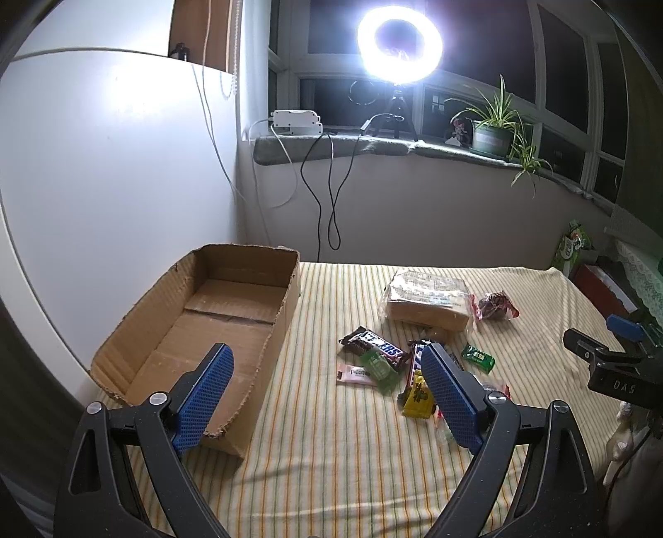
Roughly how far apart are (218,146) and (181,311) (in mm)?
408

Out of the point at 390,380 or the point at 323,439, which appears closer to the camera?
the point at 323,439

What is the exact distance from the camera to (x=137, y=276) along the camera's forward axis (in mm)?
302

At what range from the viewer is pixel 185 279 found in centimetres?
33.0

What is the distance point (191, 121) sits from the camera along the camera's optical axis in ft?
1.249

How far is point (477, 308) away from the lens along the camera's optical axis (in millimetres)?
323

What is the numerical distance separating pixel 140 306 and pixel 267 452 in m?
0.217

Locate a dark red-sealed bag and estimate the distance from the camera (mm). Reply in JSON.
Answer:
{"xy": [495, 306], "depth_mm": 304}

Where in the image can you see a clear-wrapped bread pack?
(429, 300)

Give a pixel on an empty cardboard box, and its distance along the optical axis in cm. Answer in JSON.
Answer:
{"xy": [216, 306], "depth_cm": 32.9}

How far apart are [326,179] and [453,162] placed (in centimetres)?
36.8

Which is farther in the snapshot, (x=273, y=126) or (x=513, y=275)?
(x=273, y=126)

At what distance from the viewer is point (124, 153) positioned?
0.769ft

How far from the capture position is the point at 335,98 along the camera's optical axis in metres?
1.189

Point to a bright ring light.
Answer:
(400, 42)

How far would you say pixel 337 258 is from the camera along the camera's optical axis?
0.787 metres

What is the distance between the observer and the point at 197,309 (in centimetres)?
32.2

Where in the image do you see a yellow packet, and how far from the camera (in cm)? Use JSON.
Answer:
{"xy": [419, 395], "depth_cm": 21.2}

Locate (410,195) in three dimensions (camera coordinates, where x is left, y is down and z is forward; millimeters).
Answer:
(-237, -224, 671)

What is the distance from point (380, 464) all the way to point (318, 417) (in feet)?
0.242

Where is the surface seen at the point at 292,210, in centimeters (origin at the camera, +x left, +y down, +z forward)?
(10.0, -18.7, 72.3)

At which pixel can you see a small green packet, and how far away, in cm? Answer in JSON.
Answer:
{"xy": [477, 357], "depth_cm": 26.1}

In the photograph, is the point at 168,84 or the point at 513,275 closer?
the point at 168,84
